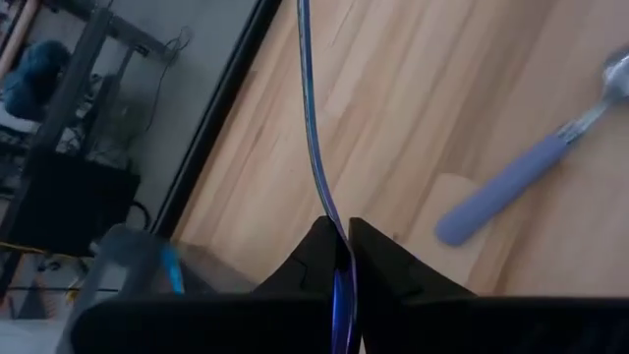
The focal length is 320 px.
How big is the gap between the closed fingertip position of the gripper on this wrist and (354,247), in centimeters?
2.0

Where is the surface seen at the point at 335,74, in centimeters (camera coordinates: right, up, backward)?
(1.8, 9.7, -29.2)

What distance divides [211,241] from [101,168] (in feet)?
6.88

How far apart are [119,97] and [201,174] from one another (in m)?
2.94

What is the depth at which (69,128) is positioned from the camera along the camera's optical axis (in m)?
2.30

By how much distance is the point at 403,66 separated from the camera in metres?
0.25

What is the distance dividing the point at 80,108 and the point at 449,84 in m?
2.95

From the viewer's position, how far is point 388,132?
0.799 ft

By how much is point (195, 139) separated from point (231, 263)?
153mm

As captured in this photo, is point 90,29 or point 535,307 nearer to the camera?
point 535,307

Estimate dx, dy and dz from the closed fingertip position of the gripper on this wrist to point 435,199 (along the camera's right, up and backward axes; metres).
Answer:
(0.069, 0.006, -0.100)

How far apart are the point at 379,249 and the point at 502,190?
0.14 m

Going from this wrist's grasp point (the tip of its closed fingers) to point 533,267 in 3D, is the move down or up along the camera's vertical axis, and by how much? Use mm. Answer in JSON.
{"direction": "down", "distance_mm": 29}

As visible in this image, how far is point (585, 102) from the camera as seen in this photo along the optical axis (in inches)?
6.99

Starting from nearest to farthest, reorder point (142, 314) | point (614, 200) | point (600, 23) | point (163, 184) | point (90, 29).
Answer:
point (142, 314)
point (614, 200)
point (600, 23)
point (163, 184)
point (90, 29)

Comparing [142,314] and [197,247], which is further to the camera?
[197,247]

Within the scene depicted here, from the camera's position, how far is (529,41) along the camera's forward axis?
0.669 ft

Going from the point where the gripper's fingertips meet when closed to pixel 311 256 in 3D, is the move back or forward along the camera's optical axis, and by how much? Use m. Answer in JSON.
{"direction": "back", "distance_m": 0.035}

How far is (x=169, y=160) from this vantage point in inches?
78.61

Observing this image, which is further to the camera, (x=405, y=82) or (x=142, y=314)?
(x=405, y=82)

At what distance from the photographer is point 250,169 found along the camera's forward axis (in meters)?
0.32

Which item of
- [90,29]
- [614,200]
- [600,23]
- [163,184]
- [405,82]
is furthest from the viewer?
[90,29]

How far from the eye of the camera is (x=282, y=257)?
0.27 m

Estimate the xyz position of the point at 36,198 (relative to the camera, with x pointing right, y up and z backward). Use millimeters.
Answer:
(-1515, -99, -1705)

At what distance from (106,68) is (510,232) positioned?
125.07 inches

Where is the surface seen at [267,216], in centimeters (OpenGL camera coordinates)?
(-4.4, -3.4, -29.0)

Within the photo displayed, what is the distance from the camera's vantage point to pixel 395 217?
222mm
